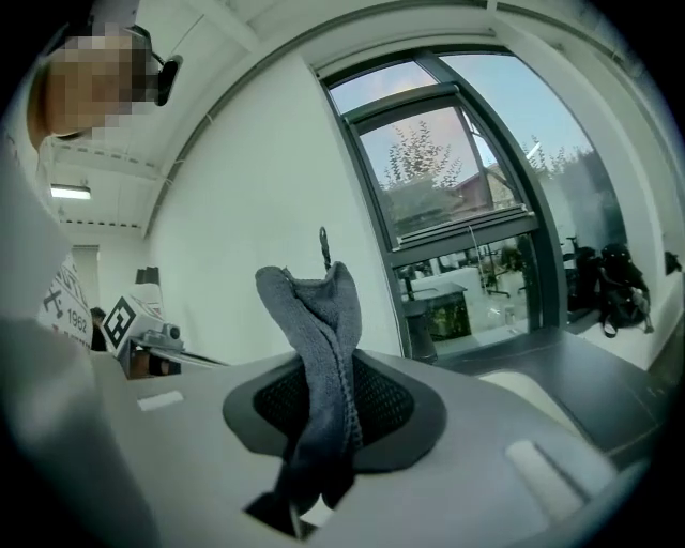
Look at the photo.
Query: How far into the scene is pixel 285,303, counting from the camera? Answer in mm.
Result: 95 millimeters
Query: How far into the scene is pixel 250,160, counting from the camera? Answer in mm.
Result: 674 millimeters
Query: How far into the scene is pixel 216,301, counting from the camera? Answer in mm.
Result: 795 millimeters
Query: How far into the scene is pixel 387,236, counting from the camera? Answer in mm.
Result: 698 millimeters
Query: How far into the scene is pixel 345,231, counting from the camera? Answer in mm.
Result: 484 millimeters
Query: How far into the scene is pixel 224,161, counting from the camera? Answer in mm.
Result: 790 millimeters
